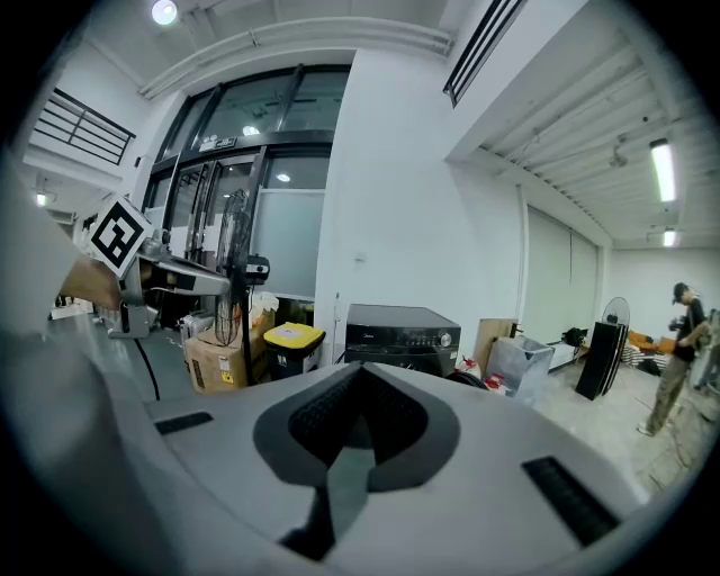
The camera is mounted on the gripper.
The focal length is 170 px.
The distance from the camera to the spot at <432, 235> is 1.53 m.
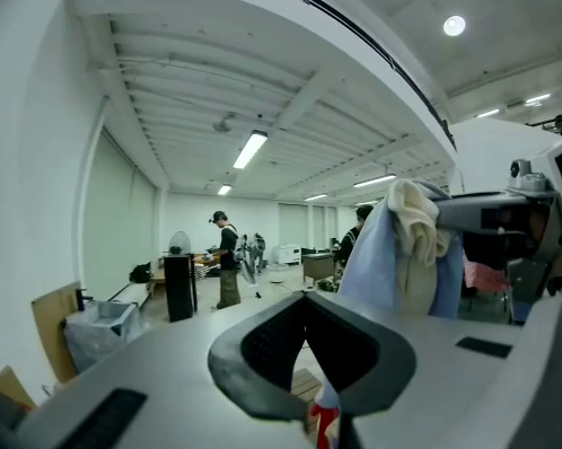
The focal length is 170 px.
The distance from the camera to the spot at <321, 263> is 4.46 m.
